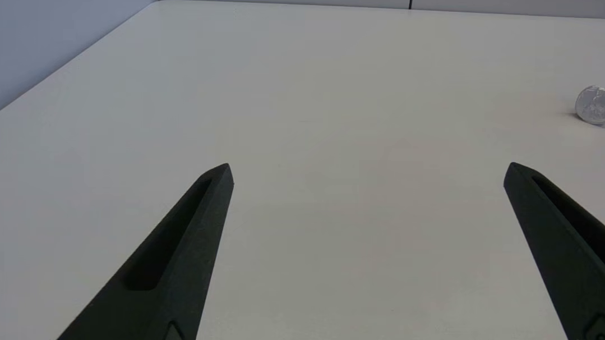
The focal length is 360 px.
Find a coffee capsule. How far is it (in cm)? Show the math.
Location: (599, 103)
Opposite edges: (591, 124), (603, 88)
Size in the image = sqrt((603 - 591)^2 + (124 - 88)^2) = 38 px
Real size ≈ 3.3 cm
Depth = focal length * real size / size in the image = 360 * 3.3 / 38 = 31.3 cm
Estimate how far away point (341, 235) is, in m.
0.23
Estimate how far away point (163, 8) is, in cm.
56.9
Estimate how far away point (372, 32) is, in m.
0.51
